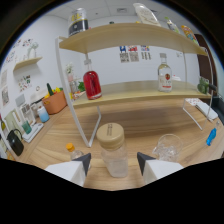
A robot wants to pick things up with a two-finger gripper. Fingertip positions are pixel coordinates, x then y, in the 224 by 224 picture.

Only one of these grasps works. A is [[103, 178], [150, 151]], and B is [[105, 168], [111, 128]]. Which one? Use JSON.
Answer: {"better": "B", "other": "misses"}

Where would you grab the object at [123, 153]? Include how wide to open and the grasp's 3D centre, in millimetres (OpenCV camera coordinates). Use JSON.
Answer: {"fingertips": [[95, 149], [131, 141]], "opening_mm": 59, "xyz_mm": [2, 52, 131]}

